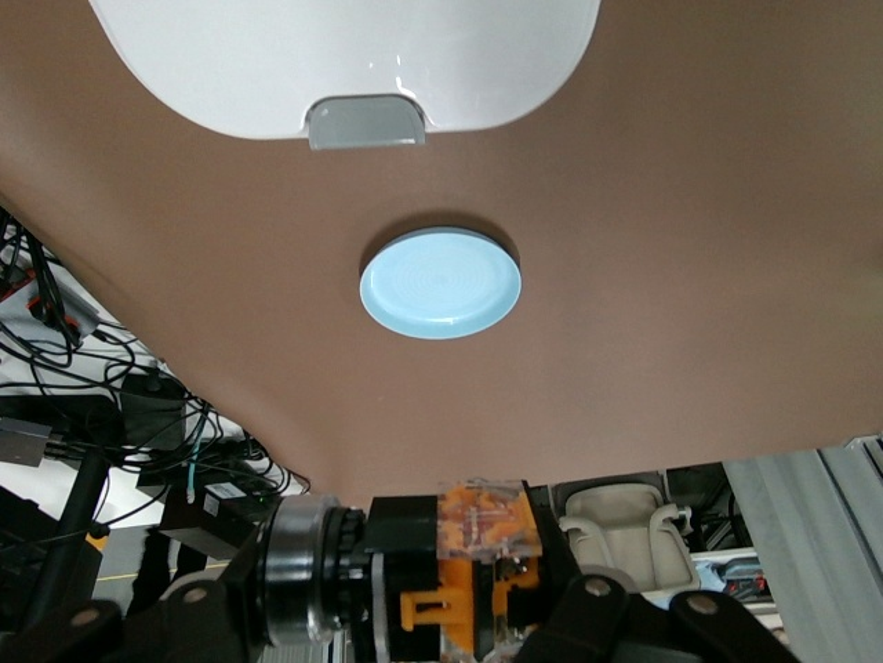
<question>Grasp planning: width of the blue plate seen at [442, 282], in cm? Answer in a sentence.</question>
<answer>The physical width of the blue plate seen at [442, 282] comes out to 18.8 cm.</answer>
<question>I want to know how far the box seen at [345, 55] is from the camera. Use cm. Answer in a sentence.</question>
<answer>The depth of the box seen at [345, 55] is 26.4 cm.</answer>
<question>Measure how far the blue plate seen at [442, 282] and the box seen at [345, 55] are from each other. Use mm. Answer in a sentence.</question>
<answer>From the blue plate seen at [442, 282] to the box seen at [345, 55] it is 391 mm.</answer>
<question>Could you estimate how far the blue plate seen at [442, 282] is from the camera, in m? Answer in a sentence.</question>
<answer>Seen from the camera, the blue plate seen at [442, 282] lies at a depth of 0.644 m.</answer>
